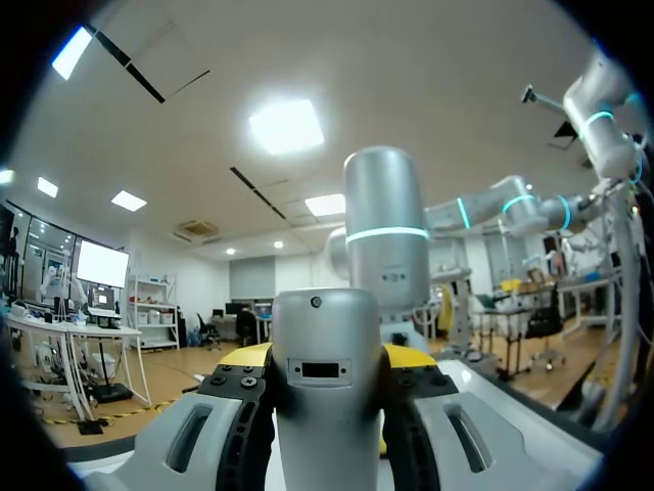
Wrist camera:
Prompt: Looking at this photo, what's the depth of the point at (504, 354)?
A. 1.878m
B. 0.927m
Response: A.

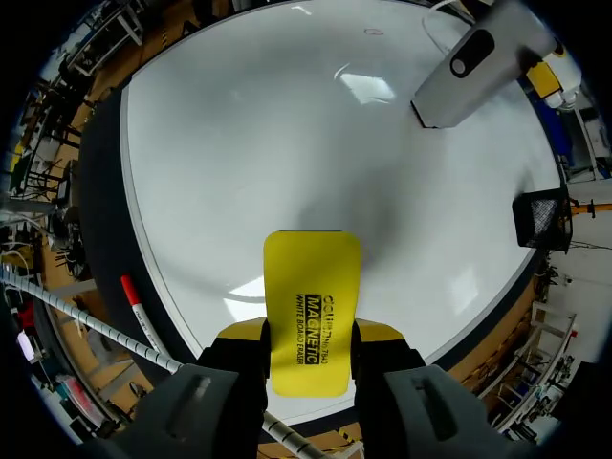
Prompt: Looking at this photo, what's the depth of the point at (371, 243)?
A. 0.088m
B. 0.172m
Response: B.

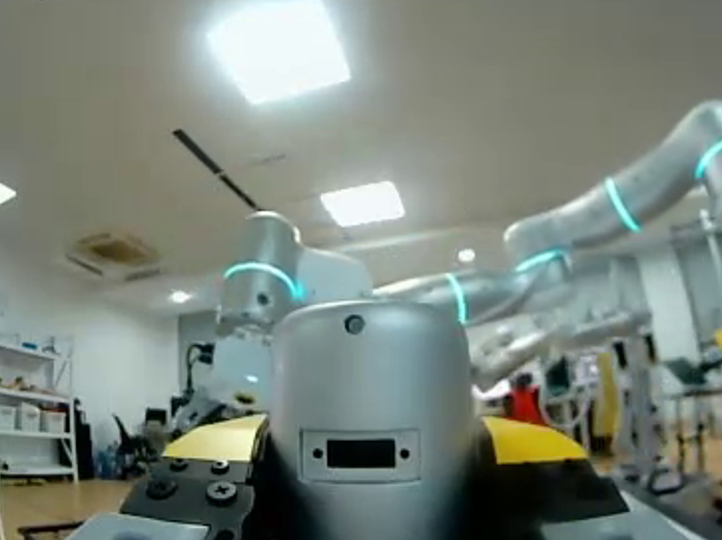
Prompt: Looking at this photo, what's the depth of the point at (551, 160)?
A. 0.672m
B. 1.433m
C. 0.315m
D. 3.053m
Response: D.

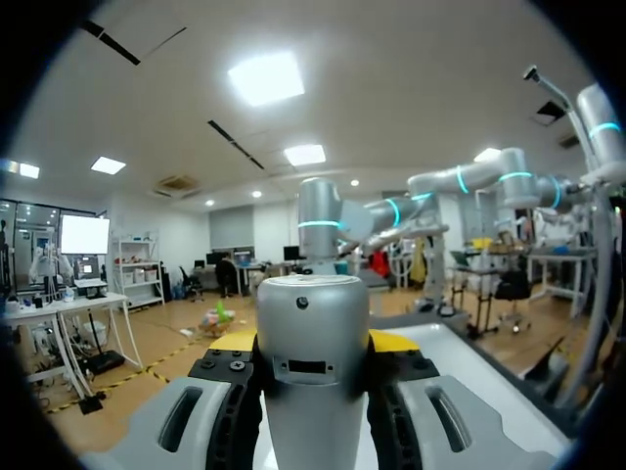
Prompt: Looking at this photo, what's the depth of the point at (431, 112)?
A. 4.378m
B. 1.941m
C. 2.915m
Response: B.

